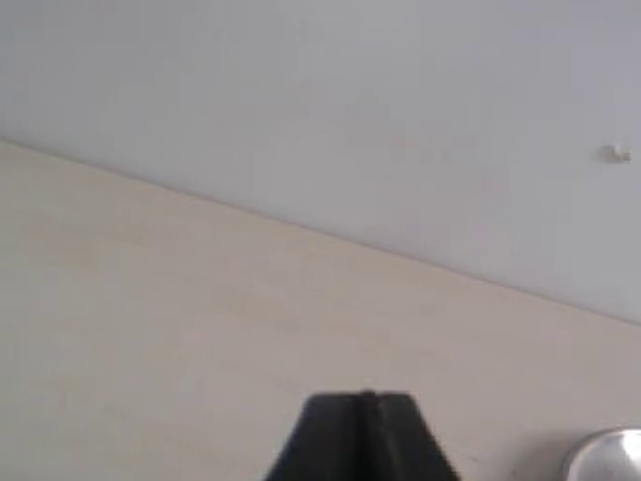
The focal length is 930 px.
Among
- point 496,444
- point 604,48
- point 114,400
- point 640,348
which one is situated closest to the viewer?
point 114,400

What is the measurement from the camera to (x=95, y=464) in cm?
42.5

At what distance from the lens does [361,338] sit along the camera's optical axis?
58.5 centimetres

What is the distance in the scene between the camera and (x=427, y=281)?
0.681 metres

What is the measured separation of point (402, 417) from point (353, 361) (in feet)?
1.484

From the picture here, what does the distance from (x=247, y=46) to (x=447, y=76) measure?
0.464 ft

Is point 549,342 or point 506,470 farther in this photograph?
point 549,342

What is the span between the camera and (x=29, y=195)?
0.646 m

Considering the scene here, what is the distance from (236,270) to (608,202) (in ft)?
0.892

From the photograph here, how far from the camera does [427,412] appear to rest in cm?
52.8

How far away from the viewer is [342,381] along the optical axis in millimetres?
534

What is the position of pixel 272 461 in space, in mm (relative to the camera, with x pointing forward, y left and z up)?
(458, 23, -108)

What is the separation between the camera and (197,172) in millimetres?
703

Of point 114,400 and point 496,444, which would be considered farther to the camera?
point 496,444

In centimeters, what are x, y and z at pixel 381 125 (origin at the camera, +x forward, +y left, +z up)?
(66.2, -4.4, 8.3)

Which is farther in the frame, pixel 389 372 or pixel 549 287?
pixel 549 287

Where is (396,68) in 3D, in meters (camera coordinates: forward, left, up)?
(0.640, -0.053, 0.119)

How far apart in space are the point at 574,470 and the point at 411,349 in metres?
0.136

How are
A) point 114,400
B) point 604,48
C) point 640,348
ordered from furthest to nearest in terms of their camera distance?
1. point 640,348
2. point 604,48
3. point 114,400

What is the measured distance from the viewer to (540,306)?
69.4cm

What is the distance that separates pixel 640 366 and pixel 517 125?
0.190 meters

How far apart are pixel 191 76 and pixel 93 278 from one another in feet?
0.580

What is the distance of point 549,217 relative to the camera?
678 millimetres
